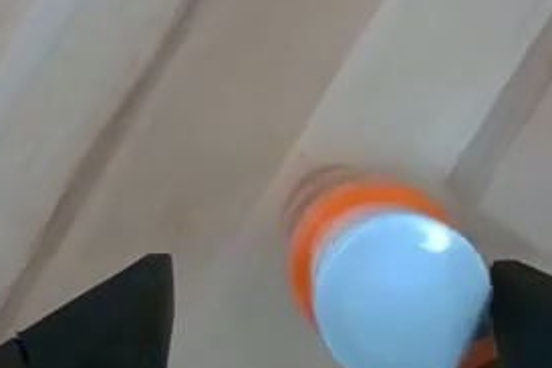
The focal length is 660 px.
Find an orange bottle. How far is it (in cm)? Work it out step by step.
Pixel: (389, 296)
Endpoints: (318, 334), (457, 230)
Span in pixels = √((457 - 318)² + (334 - 230)²) = 174 px
Physical span ≈ 2.6 cm
Depth = focal length × physical span / span in pixels = 660 × 2.6 / 174 = 9.9 cm
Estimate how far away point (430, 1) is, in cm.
19.2
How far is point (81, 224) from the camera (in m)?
0.195
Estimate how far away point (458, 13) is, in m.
0.192
